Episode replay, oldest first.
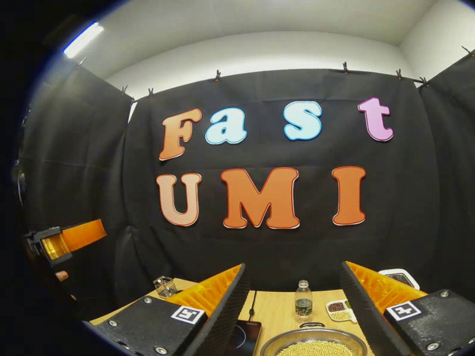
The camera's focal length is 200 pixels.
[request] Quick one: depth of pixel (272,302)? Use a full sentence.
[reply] Seen from the camera, pixel (272,302) lies at a depth of 62.2 cm.
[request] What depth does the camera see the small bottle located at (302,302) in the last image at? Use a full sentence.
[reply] The small bottle located at (302,302) in the last image lies at roughly 43.6 cm from the camera.
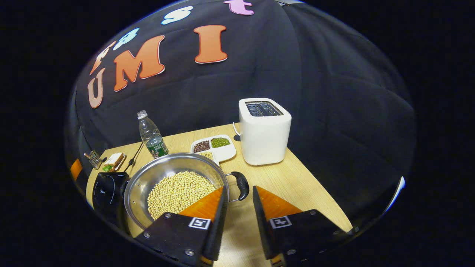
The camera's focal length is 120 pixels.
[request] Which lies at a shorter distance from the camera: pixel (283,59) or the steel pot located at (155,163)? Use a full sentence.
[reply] Between the steel pot located at (155,163) and pixel (283,59), the nearer to the camera turns out to be the steel pot located at (155,163).
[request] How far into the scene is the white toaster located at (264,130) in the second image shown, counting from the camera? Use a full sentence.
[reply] The white toaster located at (264,130) in the second image shown is at a depth of 25.0 cm.
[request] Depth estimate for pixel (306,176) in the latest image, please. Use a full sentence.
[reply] Pixel (306,176) in the latest image is at a depth of 26.1 cm.
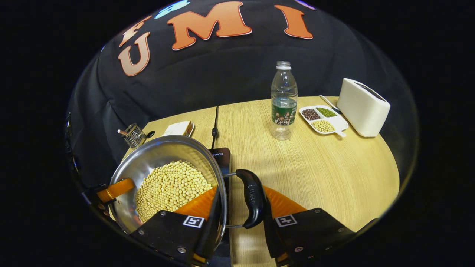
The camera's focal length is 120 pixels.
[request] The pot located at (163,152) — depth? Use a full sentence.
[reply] The distance from the camera to the pot located at (163,152) comes out to 21.1 cm.
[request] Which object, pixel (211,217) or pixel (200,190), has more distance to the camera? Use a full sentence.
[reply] Of pixel (211,217) and pixel (200,190), the more distant from the viewpoint is pixel (200,190).
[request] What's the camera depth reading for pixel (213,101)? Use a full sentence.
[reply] The camera sees pixel (213,101) at a depth of 53.3 cm.
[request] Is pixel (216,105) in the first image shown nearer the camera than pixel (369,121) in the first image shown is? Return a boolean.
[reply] false
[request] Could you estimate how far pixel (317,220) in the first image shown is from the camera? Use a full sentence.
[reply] The distance from the camera to pixel (317,220) in the first image shown is 73.6 cm.
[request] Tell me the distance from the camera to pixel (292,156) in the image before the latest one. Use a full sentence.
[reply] Pixel (292,156) in the image before the latest one lies at roughly 33.6 cm from the camera.
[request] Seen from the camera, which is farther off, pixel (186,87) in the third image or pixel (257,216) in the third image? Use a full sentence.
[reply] Measured from the camera, the farther of pixel (186,87) in the third image and pixel (257,216) in the third image is pixel (186,87) in the third image.
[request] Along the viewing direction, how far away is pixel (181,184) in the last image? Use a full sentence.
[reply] The scene depth at pixel (181,184) in the last image is 18.1 cm.
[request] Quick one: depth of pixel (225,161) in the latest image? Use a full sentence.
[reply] Seen from the camera, pixel (225,161) in the latest image lies at a depth of 22.1 cm.
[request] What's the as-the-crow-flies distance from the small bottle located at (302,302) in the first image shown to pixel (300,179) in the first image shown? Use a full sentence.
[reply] Going straight from the small bottle located at (302,302) in the first image shown to pixel (300,179) in the first image shown covers 55.3 cm.
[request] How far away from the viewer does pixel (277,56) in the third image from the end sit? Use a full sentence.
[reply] Measured from the camera, pixel (277,56) in the third image from the end is 108.3 cm away.
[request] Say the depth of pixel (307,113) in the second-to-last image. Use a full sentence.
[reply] The depth of pixel (307,113) in the second-to-last image is 57.9 cm.
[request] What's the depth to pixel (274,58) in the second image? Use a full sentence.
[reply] The distance between the lens and pixel (274,58) in the second image is 49.0 cm.
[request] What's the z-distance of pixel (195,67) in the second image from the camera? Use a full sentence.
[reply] The camera sees pixel (195,67) in the second image at a depth of 43.6 cm.
